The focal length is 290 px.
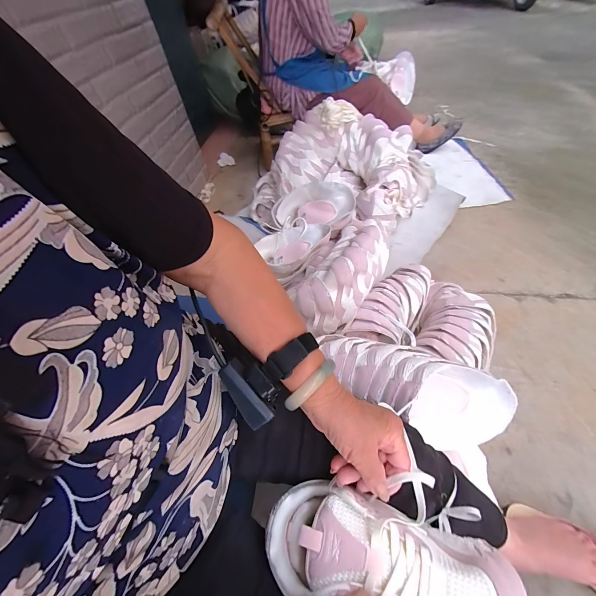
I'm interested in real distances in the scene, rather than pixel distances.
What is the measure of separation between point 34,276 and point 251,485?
0.344 meters

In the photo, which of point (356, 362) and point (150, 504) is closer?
point (150, 504)

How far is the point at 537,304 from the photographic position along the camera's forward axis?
84.8 centimetres

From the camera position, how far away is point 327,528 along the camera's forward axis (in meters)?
0.274

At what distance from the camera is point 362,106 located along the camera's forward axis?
1256 mm

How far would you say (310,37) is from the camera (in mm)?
1079

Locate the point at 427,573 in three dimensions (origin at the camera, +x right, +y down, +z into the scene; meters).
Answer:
(0.113, 0.242, 0.257)

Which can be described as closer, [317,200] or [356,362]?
[356,362]

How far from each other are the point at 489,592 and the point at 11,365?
38.4cm

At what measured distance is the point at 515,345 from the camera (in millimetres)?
773

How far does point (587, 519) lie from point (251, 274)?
2.564ft

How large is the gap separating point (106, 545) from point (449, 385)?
1.547 feet

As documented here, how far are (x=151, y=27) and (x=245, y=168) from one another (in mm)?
607

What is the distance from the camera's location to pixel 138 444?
0.658ft

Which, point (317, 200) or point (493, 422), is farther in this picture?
point (317, 200)

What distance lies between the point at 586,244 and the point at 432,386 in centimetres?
92.2

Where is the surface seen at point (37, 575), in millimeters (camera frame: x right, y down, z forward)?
(-139, 148, 156)

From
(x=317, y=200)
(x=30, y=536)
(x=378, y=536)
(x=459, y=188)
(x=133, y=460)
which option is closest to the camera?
(x=30, y=536)

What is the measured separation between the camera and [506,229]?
3.480ft

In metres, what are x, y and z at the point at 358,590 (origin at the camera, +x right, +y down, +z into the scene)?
(0.052, 0.251, 0.251)

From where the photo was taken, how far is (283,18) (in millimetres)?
1055

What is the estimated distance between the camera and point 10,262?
0.470 ft

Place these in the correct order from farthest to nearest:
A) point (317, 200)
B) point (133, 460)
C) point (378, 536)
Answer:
point (317, 200), point (378, 536), point (133, 460)
